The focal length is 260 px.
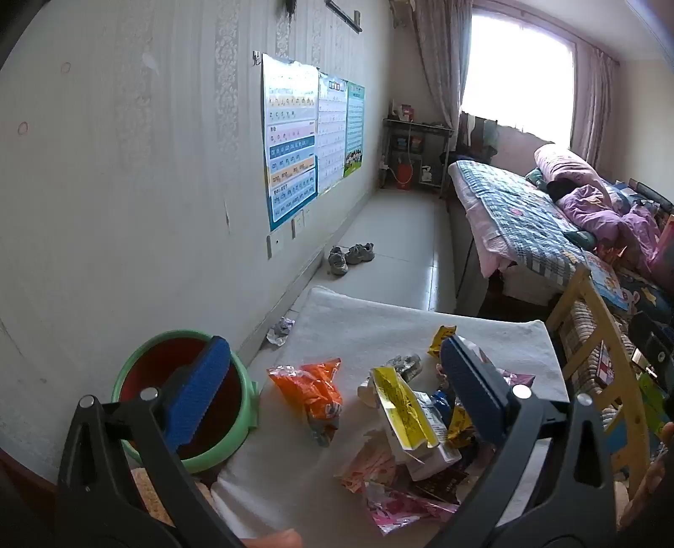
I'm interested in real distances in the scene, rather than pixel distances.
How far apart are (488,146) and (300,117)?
7.773 feet

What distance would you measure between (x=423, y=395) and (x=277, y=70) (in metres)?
0.881

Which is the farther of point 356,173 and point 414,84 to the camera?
point 414,84

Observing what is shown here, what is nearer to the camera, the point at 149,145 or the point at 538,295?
the point at 149,145

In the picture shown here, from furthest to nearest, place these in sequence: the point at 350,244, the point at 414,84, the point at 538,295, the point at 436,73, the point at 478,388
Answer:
the point at 414,84
the point at 436,73
the point at 350,244
the point at 538,295
the point at 478,388

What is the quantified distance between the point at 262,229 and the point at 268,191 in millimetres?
125

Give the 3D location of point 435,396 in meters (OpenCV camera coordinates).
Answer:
(0.127, 0.168, 0.284)

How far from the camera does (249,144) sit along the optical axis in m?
0.629

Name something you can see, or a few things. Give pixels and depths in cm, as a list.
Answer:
- table (358, 325): 45.5 cm

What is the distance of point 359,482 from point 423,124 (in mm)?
2840

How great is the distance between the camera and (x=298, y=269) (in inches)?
44.88

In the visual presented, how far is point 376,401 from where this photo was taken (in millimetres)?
313

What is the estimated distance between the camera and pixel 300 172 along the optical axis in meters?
0.966

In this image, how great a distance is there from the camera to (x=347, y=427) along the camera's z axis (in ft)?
0.978

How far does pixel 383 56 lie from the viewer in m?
1.720

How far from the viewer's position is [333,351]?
40.6 cm

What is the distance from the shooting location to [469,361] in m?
0.086

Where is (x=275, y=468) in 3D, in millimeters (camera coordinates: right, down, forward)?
(-75, 252, 242)
